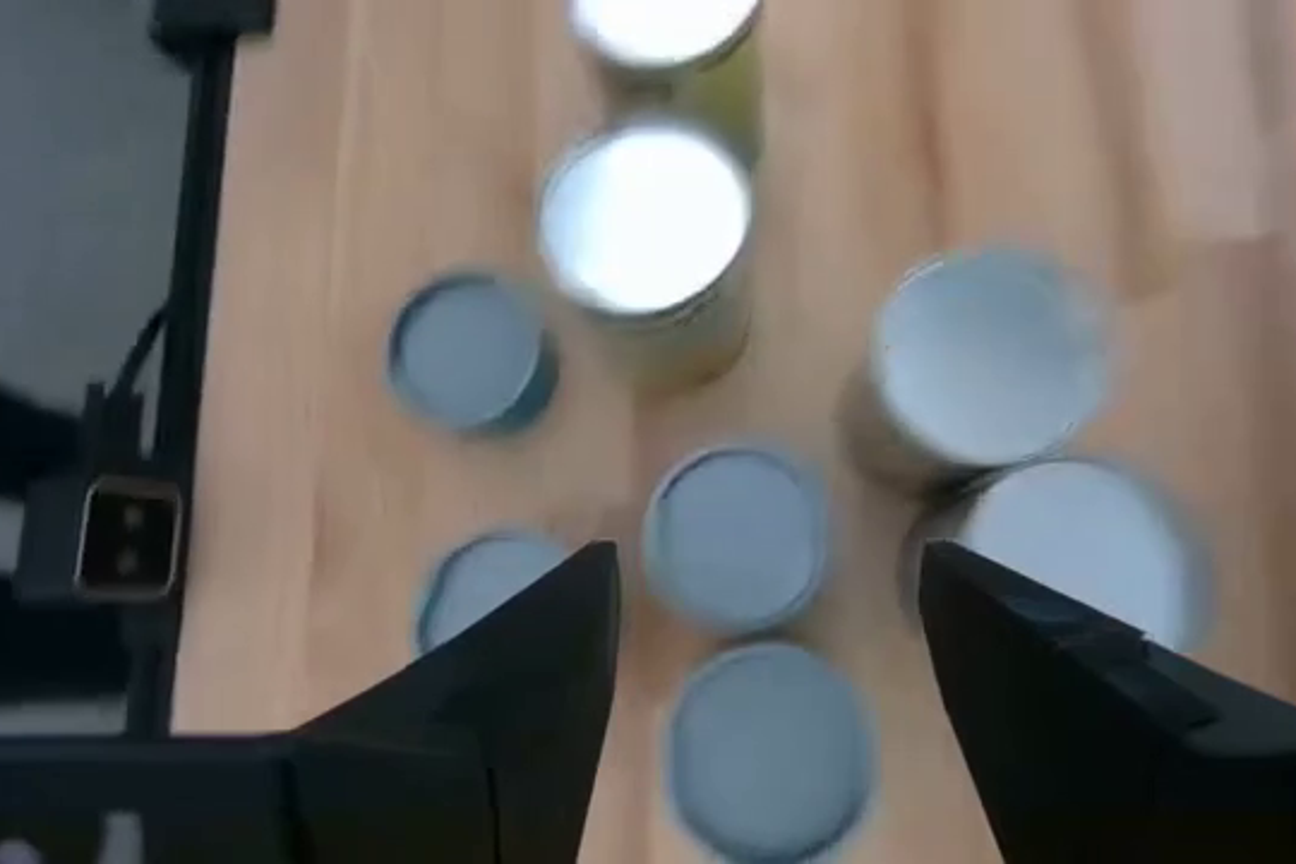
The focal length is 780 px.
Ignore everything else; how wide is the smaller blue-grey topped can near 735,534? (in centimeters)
6 cm

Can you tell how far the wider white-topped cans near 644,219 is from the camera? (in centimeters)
24 cm

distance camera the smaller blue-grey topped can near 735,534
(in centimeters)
27 cm

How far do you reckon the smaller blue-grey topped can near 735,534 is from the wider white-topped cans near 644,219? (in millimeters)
108 mm

